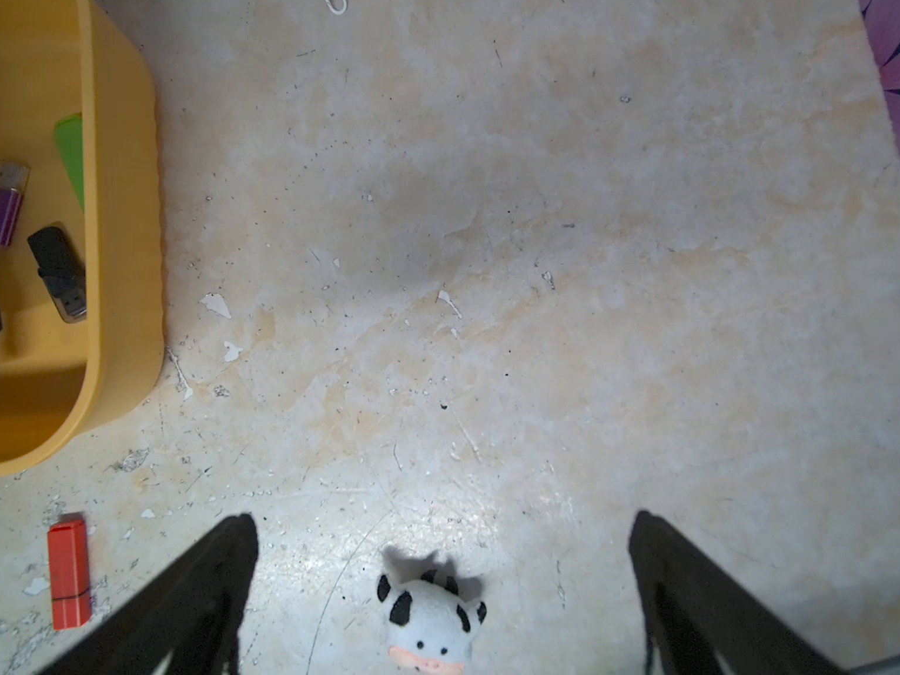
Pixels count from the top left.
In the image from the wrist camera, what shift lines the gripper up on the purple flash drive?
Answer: left by 255 millimetres / up by 48 millimetres
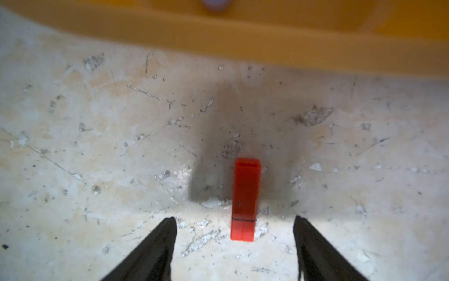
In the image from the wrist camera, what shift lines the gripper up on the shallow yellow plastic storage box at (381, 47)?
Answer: right by 84 millimetres / up by 91 millimetres
